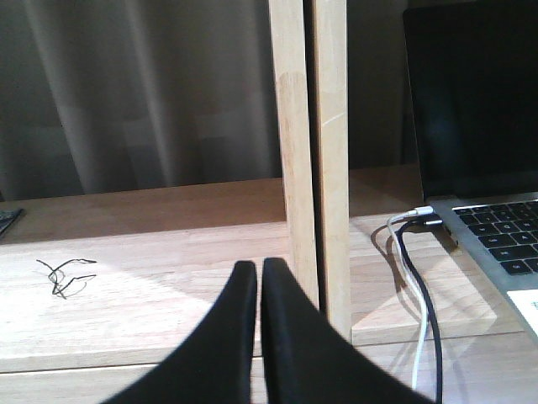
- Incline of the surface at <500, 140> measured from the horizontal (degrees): 64 deg
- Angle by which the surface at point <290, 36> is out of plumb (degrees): 1 deg
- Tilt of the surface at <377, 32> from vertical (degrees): 2 deg
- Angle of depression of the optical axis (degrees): 27 deg
